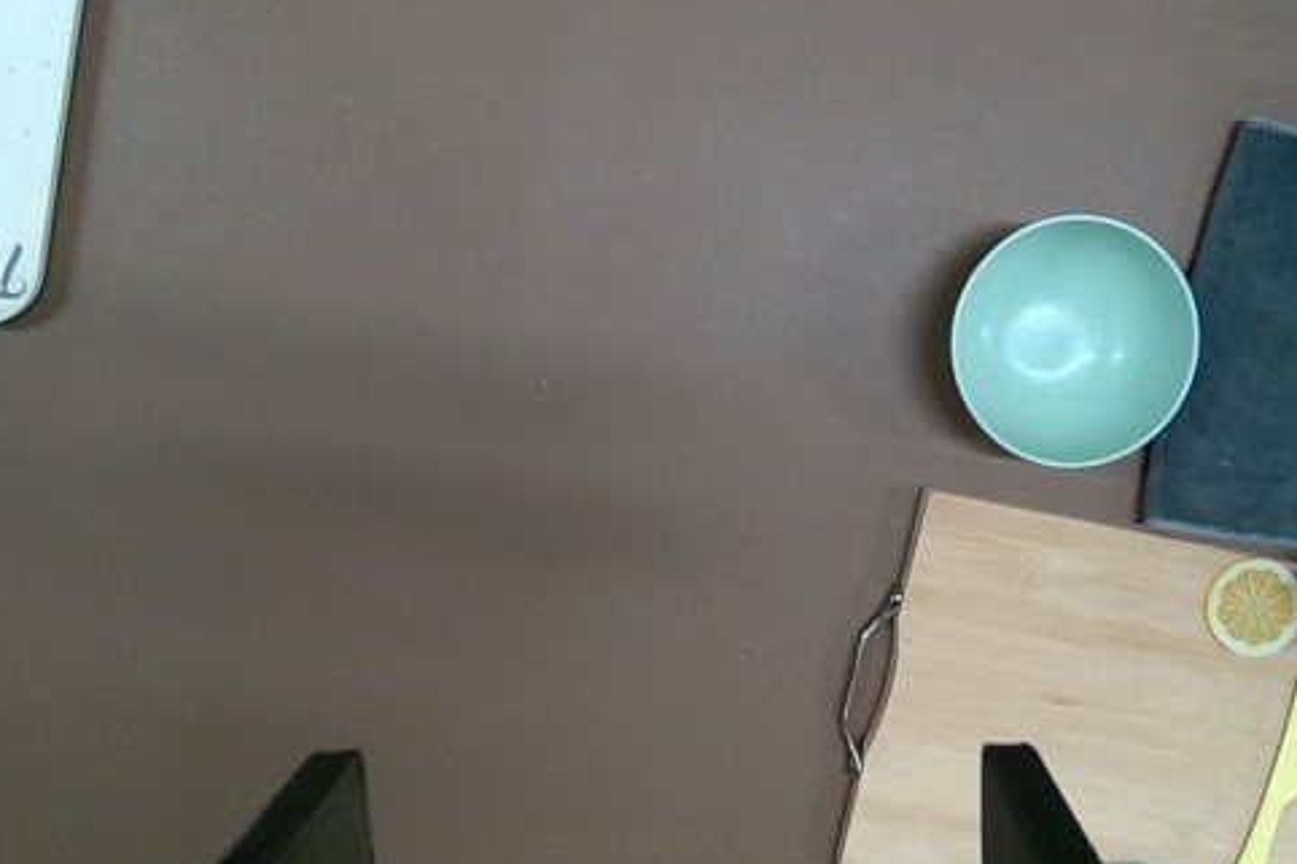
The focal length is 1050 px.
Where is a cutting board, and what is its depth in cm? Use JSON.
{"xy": [1053, 633], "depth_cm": 60.1}
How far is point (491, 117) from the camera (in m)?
0.570
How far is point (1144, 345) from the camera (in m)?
0.571
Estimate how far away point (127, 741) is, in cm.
59.4
